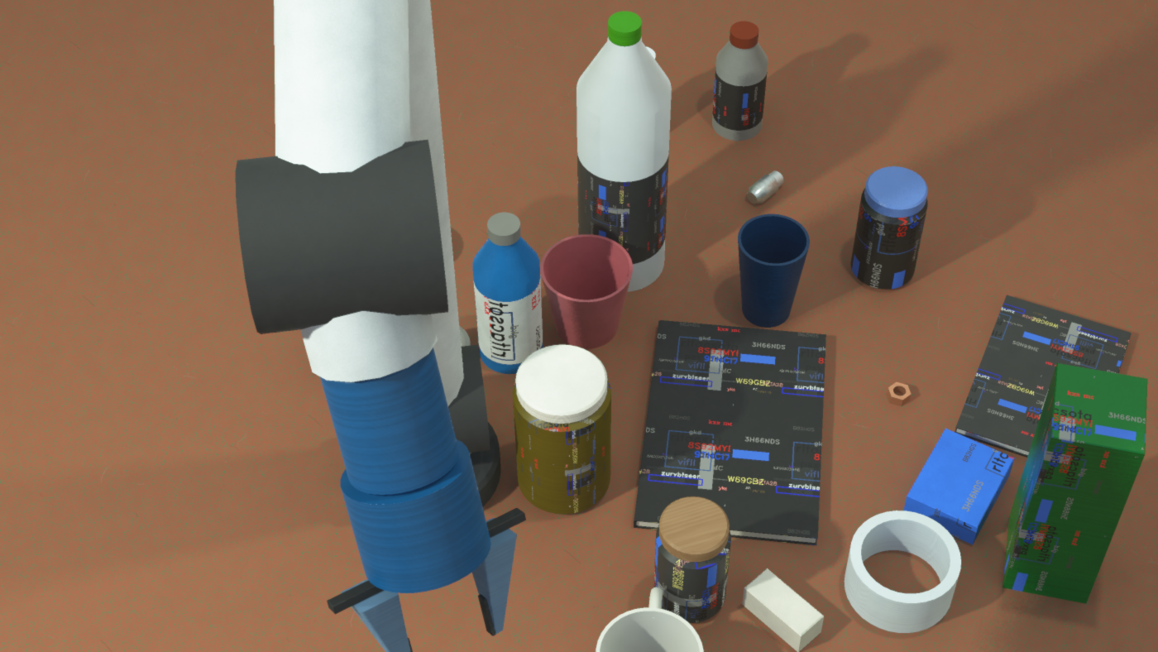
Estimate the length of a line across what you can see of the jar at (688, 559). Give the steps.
True span ≈ 6.0 cm
Edges: (655, 557), (728, 562)
Span in pixels = √((728 - 655)² + (562 - 557)²) = 73 px
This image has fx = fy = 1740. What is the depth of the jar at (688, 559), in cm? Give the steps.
Depth = focal length × true span / span in pixels = 1740 × 6.0 / 73 = 143.0 cm
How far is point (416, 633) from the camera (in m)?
1.499
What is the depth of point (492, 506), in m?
1.586
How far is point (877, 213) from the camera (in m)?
1.684
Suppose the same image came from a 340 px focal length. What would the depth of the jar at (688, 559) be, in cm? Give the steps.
Depth = focal length × true span / span in pixels = 340 × 6.0 / 73 = 27.9 cm
